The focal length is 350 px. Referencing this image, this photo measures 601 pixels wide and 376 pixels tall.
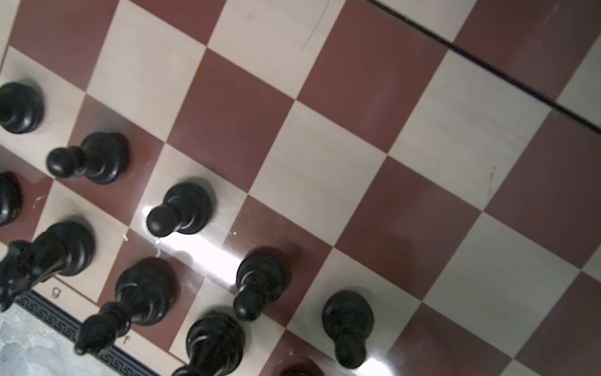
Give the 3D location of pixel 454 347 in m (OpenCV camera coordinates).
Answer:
(0.046, 0.046, 0.112)

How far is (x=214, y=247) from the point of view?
0.114 meters

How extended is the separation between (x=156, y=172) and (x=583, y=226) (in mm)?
126

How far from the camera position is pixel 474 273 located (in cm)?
10.9

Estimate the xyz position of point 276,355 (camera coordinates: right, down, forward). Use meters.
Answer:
(-0.008, 0.053, 0.117)

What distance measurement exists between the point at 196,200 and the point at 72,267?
1.93 inches

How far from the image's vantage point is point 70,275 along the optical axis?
11.4cm

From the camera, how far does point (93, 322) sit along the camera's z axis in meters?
0.089

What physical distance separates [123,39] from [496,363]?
0.148 metres

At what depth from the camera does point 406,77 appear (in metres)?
0.103

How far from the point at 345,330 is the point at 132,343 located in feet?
0.252

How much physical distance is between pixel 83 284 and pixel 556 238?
151mm

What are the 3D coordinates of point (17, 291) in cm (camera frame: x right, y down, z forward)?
(-8.1, 2.8, 9.3)

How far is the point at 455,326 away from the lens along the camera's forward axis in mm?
111

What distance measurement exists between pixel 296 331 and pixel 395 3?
9.6cm

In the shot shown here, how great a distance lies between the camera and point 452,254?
109mm

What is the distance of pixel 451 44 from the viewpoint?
102 millimetres

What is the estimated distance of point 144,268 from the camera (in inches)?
4.46
